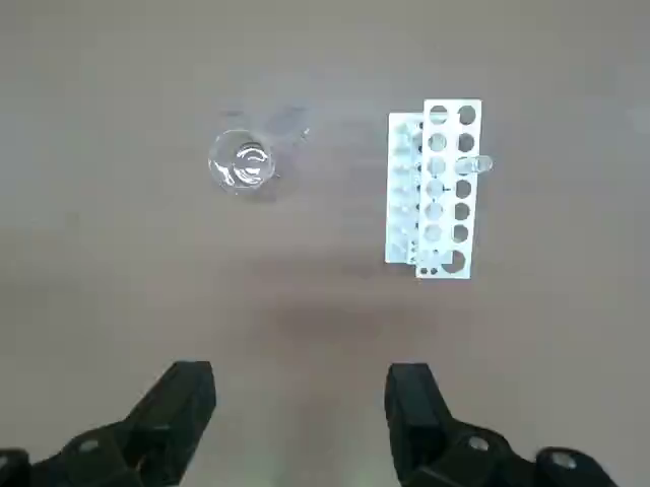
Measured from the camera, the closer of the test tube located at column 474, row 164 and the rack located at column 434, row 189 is the test tube.
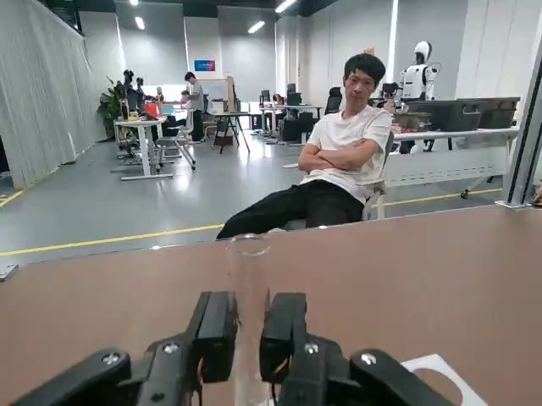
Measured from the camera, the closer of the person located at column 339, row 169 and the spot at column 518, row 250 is the spot at column 518, row 250.
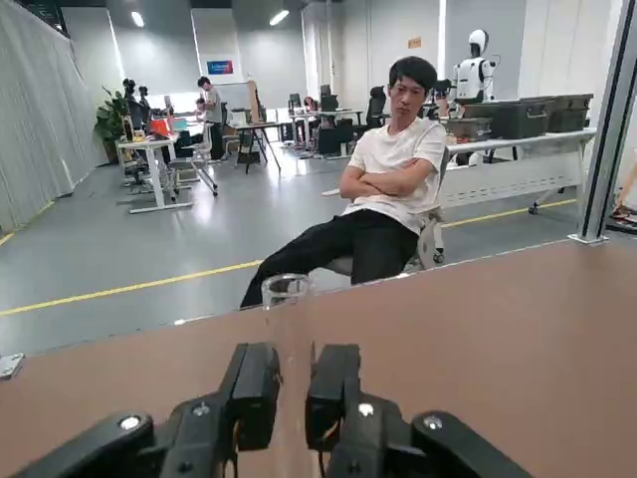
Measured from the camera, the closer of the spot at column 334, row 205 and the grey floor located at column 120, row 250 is the grey floor located at column 120, row 250.
